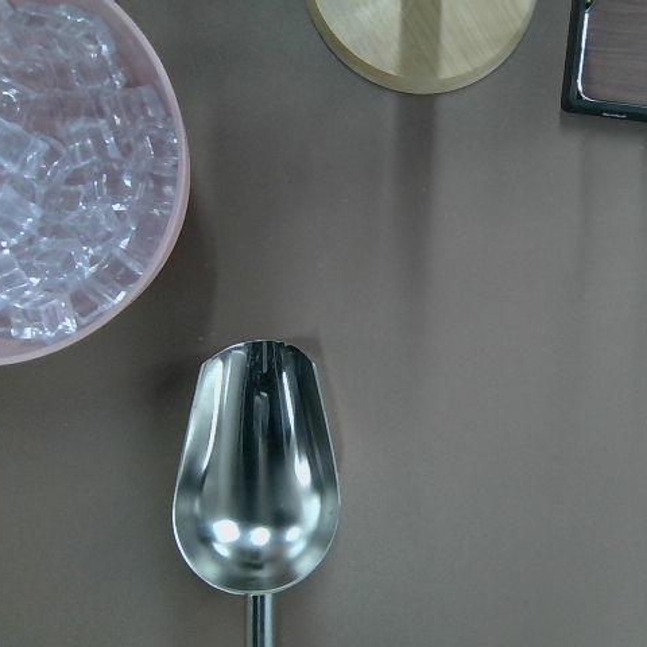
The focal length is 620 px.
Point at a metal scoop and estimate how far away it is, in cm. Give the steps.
Pixel: (258, 498)
Edge pixels: (175, 494), (339, 494)
Apparent span = 339 - 175 = 164 px
Real span ~ 9.5 cm
Distance from the camera = focal length * real span / apparent span = 620 * 9.5 / 164 = 35.9 cm
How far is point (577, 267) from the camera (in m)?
0.414
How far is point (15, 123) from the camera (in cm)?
33.3
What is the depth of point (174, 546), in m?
0.402
